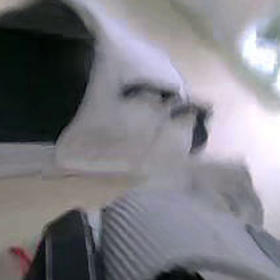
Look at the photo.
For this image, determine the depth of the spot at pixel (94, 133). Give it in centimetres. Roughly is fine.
It's 25 cm away.
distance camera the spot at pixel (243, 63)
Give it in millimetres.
The depth is 572 mm.
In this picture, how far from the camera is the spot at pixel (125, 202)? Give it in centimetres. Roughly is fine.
The spot at pixel (125, 202) sits about 9 cm away.
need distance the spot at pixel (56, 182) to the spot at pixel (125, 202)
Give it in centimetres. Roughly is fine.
Roughly 15 cm in a straight line.
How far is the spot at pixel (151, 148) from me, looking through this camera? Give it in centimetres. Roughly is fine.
That's 27 cm.
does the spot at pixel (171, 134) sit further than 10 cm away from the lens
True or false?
true
